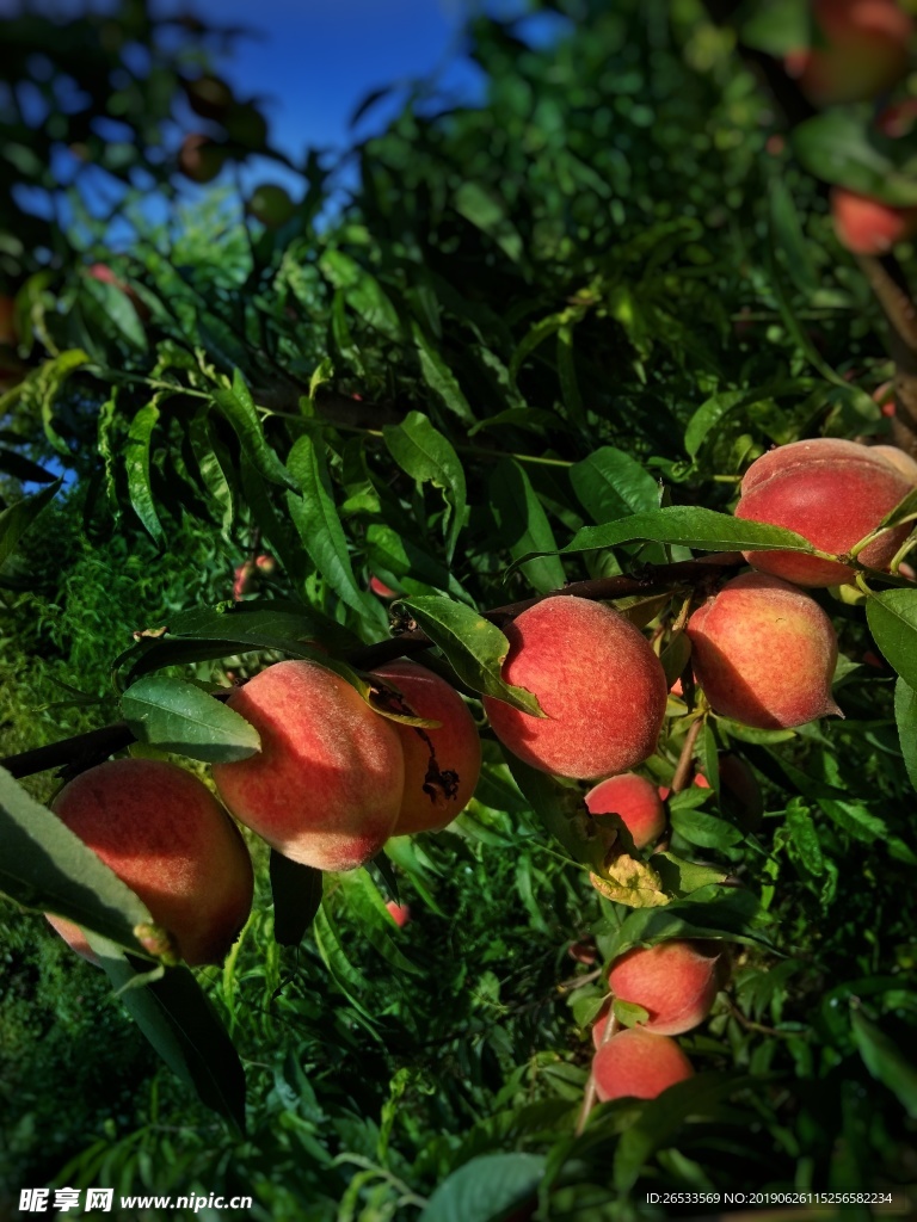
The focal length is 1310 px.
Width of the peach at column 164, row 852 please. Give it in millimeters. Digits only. 63
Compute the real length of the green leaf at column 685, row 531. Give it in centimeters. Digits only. 9.5
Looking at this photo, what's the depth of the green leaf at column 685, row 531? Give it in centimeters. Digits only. 42.0
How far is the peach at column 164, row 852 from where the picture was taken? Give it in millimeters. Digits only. 404
